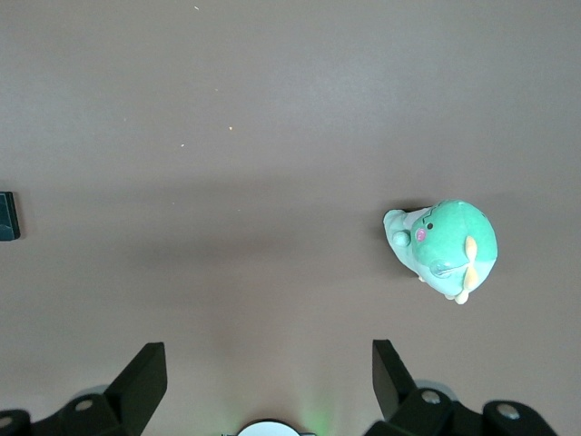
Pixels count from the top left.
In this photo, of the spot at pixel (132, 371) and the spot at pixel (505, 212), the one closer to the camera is the spot at pixel (132, 371).
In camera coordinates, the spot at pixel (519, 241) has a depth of 59.4 centimetres.
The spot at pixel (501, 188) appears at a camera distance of 57.2 centimetres.
